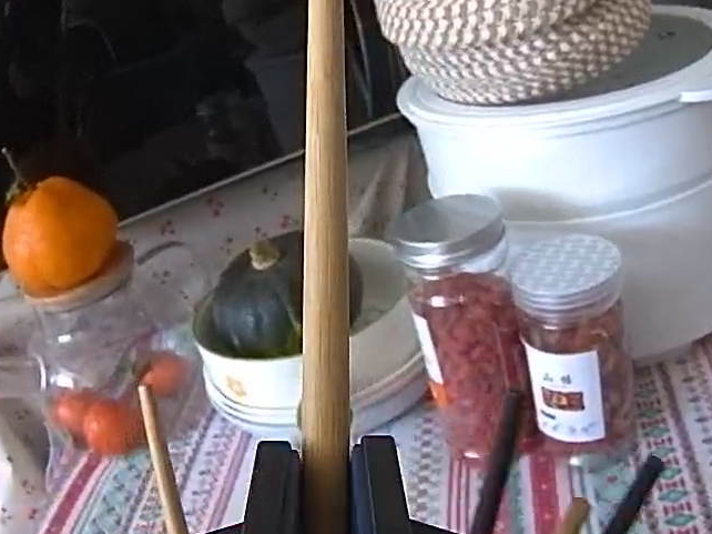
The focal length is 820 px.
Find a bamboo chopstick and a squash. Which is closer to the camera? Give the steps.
Bamboo chopstick: pixel (326, 132), depth ≈ 15.5 cm
Squash: pixel (258, 298), depth ≈ 51.7 cm
Depths: 15.5 < 51.7
Closer to the camera: bamboo chopstick
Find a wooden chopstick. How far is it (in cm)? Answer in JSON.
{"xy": [573, 519], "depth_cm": 39.1}
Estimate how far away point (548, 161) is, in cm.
43.6
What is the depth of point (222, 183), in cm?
67.3
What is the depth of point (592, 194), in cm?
43.7
